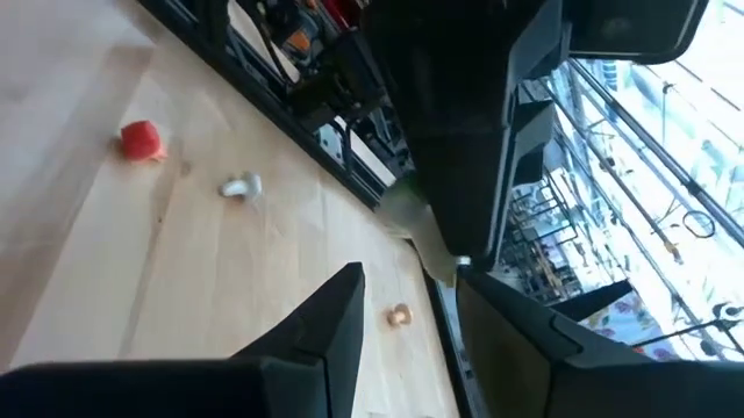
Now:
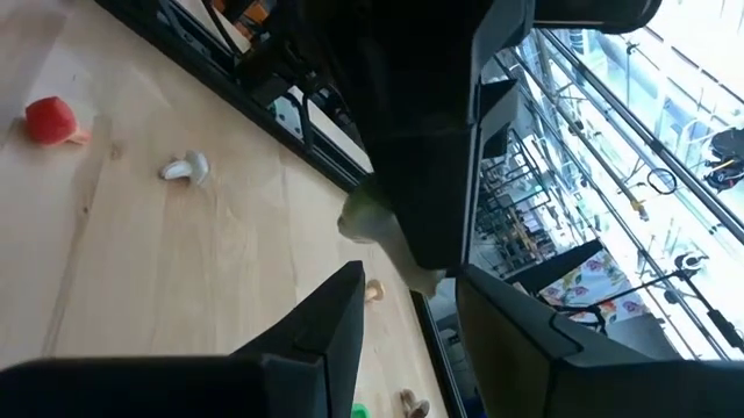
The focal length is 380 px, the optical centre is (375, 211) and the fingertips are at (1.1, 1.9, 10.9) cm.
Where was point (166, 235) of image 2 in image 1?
[223, 247]
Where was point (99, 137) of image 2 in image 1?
[173, 155]
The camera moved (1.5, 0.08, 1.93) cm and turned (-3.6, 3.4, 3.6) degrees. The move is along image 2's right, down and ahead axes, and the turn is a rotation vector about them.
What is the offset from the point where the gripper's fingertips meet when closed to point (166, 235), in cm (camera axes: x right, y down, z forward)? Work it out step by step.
Same point in image 1: (223, 247)
Lens distortion: small
With the camera's turn undone = (223, 247) rotated by (3.6, -3.4, -3.6) degrees = (199, 234)
Parallax in x = 199 - 166 = 33 px
Pixels from centre = 199 - 375 = -176 px
Depth = (focal length * move right - pixels from centre * move ahead) / parallax = (380 * 1.5 - (-176) * 1.93) / 33 = (570 - (-339.68)) / 33 = 909.68 / 33 = 27.6 cm
Right of the camera = (x - centre x) * depth / focal length = (166 - 375) * 27.6 / 380 = -15.2 cm
Down from the camera = (y - centre y) * depth / focal length = (235 - 211) * 27.6 / 380 = 1.7 cm
Offset = (right, down, depth) - fingertips = (-15.2, 1.7, 27.6) - (1.1, 1.9, 10.9) = (-16.3, -0.2, 16.7) cm
Is that point where the fingertips would close? no
